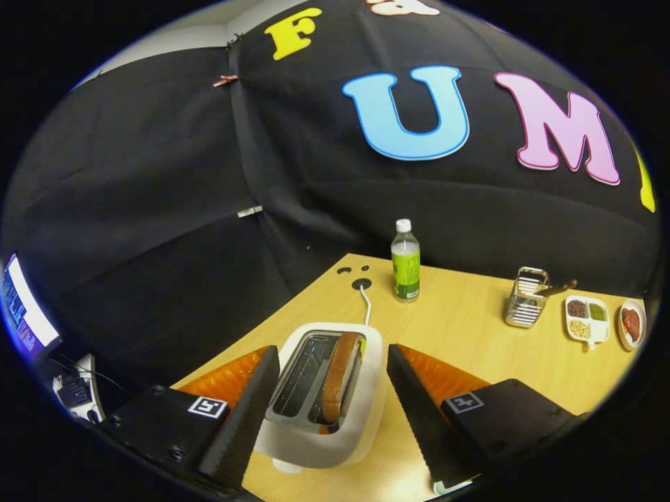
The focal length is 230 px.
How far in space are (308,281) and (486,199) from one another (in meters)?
0.788

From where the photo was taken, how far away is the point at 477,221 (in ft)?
1.653

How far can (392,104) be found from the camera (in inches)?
17.82

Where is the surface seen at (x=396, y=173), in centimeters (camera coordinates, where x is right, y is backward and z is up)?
(16.3, -56.9, 23.9)

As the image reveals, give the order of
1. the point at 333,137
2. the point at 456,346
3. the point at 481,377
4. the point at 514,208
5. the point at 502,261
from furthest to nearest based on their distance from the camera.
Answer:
the point at 333,137
the point at 502,261
the point at 514,208
the point at 456,346
the point at 481,377

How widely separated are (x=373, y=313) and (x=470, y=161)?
0.470 metres

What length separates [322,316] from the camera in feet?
1.649

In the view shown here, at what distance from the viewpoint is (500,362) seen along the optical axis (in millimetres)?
272

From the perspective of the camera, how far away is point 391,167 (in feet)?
1.852

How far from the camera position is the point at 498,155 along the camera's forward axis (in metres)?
0.380

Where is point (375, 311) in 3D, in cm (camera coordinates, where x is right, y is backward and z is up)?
(9.2, -49.0, -15.4)

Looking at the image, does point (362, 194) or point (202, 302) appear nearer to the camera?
point (362, 194)

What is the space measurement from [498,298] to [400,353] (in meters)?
0.458

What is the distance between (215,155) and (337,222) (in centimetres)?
56.3

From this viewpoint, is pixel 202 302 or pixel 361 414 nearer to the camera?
pixel 361 414

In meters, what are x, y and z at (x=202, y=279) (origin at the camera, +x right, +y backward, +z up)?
(-0.496, -0.752, -0.120)

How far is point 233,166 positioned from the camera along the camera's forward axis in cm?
78.0

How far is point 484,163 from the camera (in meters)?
0.415

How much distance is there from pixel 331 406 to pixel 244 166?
0.914 meters

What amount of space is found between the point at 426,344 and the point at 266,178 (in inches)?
32.55

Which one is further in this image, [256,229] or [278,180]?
[256,229]

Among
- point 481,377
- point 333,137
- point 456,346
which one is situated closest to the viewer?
point 481,377

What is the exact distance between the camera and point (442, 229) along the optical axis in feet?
1.891
